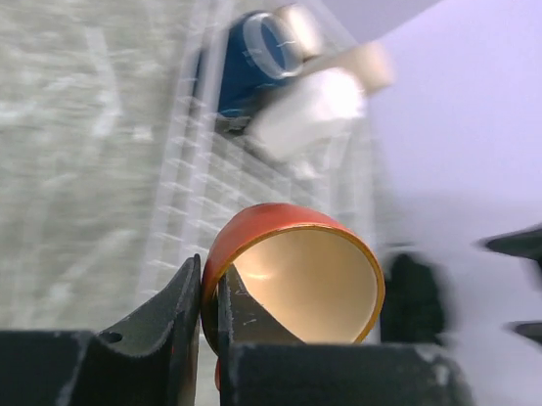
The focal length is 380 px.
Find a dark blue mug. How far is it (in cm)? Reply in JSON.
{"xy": [262, 58], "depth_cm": 37.2}
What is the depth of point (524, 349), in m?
0.696
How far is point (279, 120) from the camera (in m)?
0.446
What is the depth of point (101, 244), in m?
0.352
